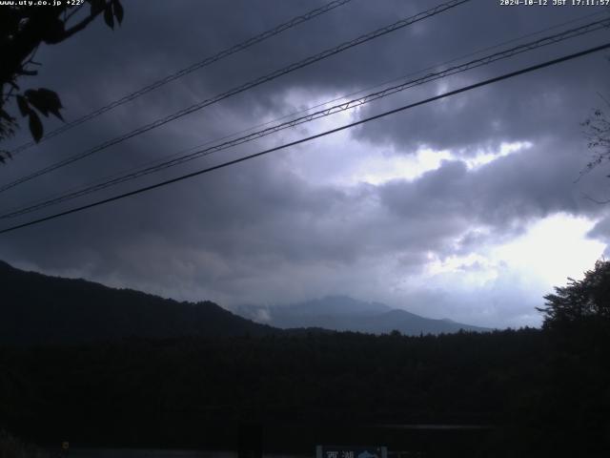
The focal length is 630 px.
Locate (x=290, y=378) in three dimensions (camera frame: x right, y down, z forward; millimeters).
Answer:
(-1615, 16302, 68625)

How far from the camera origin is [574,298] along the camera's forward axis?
2442cm

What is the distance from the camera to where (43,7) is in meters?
3.71

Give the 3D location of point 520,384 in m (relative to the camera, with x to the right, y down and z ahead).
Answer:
(9.47, 6.79, 27.55)

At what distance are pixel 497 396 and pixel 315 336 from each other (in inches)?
1156

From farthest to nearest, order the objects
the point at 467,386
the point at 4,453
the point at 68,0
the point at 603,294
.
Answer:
the point at 467,386, the point at 603,294, the point at 4,453, the point at 68,0

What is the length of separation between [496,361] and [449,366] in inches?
185

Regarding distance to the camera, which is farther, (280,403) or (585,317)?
(280,403)

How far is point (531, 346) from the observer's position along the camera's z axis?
183 feet

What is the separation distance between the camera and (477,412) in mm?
54062

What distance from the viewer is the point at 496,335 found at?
209ft

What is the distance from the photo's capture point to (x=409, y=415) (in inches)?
2266

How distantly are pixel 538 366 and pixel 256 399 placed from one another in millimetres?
44271

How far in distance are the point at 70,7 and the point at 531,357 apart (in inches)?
1891

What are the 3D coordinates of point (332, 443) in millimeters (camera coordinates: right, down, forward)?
(1679, 13226, 38812)

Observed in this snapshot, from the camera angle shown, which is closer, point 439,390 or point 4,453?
point 4,453

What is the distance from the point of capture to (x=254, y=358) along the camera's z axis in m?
72.6

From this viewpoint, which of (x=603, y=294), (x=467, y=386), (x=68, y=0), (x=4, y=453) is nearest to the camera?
(x=68, y=0)

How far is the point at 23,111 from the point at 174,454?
3396 centimetres

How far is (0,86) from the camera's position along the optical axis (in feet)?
11.8

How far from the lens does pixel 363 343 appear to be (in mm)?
73062

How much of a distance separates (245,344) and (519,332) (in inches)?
1274

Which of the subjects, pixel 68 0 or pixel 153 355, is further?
pixel 153 355
